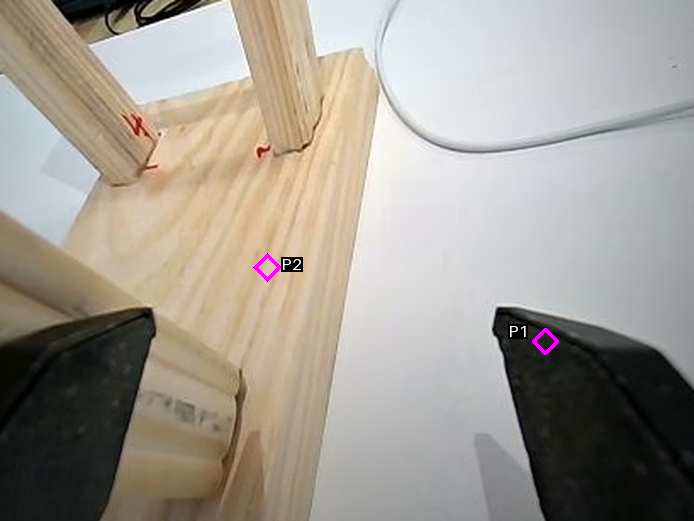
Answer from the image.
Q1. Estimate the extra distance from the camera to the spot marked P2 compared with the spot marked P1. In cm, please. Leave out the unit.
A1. 10.4

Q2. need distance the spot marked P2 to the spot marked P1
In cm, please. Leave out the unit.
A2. 12.1

